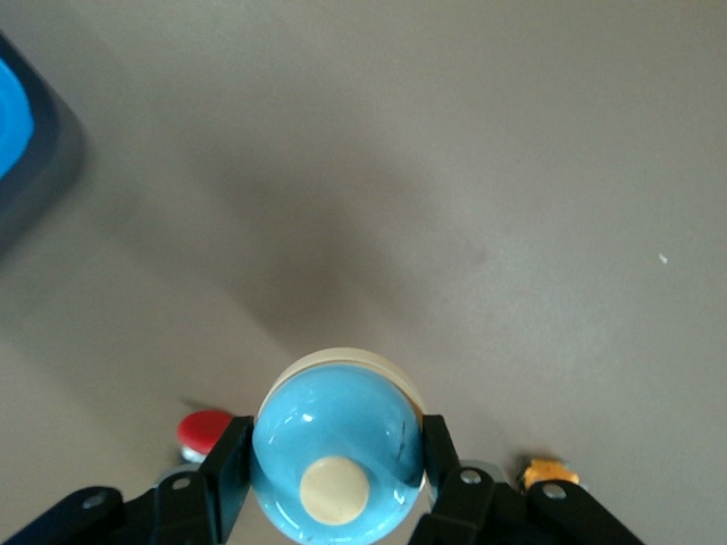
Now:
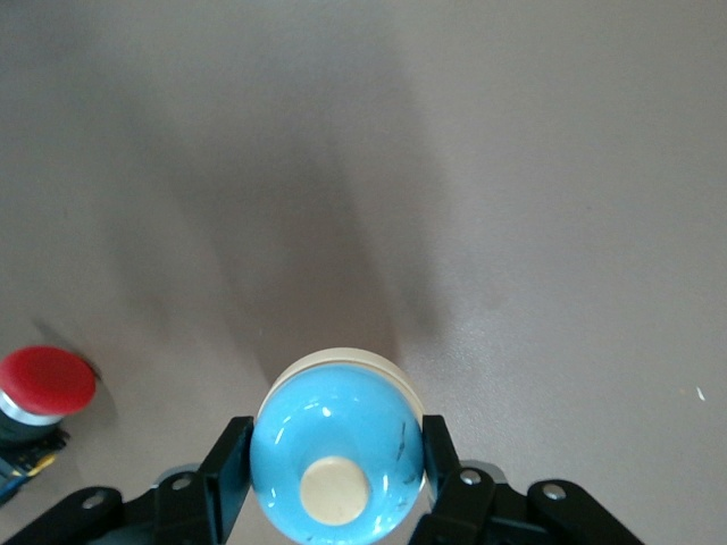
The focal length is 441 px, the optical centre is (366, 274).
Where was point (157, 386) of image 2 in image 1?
hidden
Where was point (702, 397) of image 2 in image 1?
[665, 260]
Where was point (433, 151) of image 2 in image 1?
[391, 174]
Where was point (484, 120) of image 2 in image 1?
[417, 137]
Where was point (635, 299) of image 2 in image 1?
[583, 212]
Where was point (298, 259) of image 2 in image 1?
[333, 287]
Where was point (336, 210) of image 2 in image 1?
[344, 243]
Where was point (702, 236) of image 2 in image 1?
[612, 146]
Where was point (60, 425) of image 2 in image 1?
hidden
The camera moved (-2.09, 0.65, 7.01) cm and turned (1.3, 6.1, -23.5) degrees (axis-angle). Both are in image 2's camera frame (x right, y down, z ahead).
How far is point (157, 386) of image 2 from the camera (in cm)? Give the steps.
In image 1: hidden, so can't triangulate
Depth ≈ 21.3 cm
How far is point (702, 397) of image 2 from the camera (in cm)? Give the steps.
In image 1: (665, 260)
Lens distortion: small
Without the rotation = (665, 260) rotated by (-1.3, -6.1, 23.5) degrees = (583, 374)
Parallax in x = 583 - 702 = -119 px
Pixels from centre = 583 - 366 = 217 px
Depth = (focal length × move right - pixels from centre × move ahead) / parallax = (441 × (-2.09) - 217 × 7.01) / (-119) = (-921.69 - 1521.17) / (-119) = -2442.86 / (-119) = 20.5 cm
